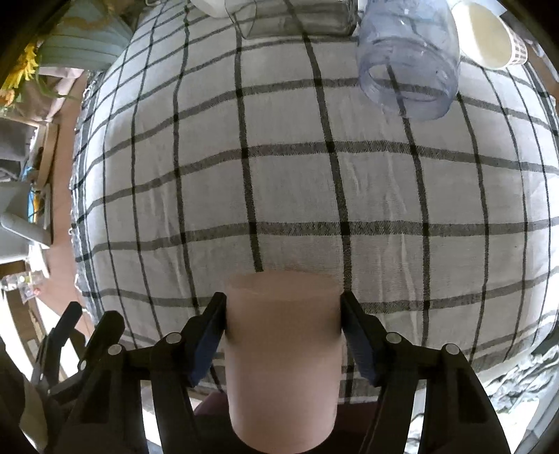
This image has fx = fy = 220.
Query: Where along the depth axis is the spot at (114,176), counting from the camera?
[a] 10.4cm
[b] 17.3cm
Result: [b]
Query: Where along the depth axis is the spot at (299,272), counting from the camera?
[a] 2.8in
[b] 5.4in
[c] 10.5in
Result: [b]
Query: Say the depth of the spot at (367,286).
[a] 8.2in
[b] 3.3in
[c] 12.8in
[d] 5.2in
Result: [d]
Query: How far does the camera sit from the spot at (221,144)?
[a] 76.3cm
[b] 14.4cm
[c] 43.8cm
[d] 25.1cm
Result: [b]
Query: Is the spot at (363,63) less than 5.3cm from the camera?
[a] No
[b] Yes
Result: [a]
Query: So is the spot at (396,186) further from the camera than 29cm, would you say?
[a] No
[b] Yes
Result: [a]
